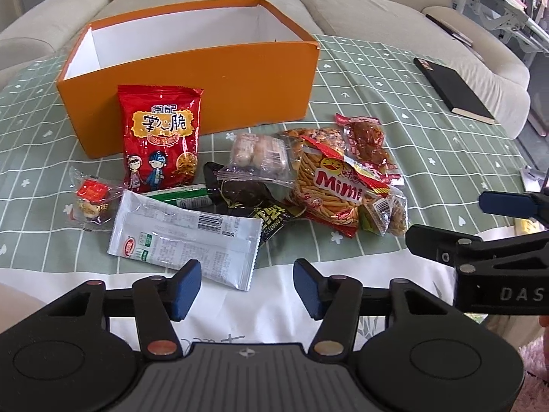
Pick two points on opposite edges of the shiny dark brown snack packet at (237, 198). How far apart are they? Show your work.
Actual size ≈ 8.4 cm
Endpoints: (205, 180), (283, 225)
Size in the image = √((283 − 205)² + (225 − 180)²) = 90 px
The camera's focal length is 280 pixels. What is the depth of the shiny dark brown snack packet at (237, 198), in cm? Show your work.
Depth = focal length × actual size ÷ size in the image = 280 × 8.4 ÷ 90 = 26.1 cm
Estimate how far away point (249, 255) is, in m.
0.236
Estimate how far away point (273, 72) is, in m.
0.291
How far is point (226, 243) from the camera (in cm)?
23.6
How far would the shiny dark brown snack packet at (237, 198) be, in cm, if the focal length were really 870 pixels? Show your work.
Depth = focal length × actual size ÷ size in the image = 870 × 8.4 ÷ 90 = 81.2 cm
